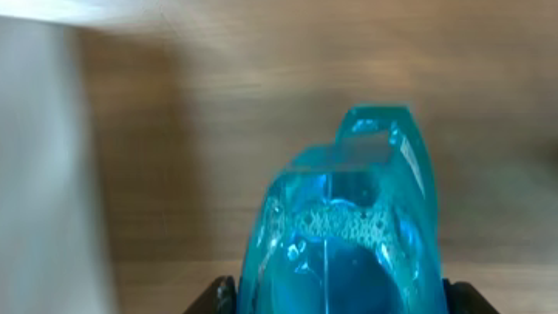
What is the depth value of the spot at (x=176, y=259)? 27.2 cm
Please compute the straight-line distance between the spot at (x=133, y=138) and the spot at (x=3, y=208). 6.4 cm
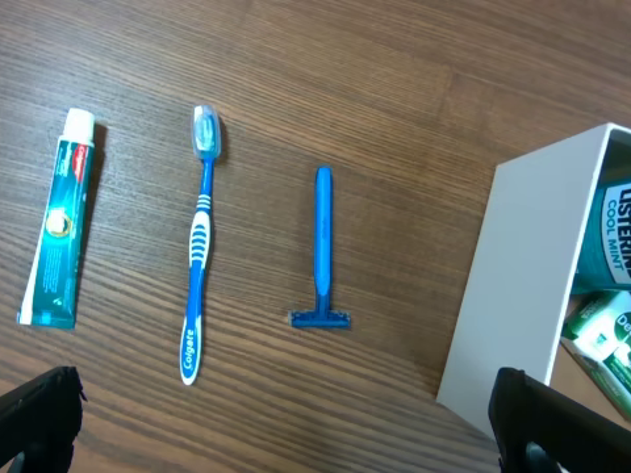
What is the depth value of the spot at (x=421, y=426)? 31.2 cm
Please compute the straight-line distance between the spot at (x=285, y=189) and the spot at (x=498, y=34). 21.4 cm
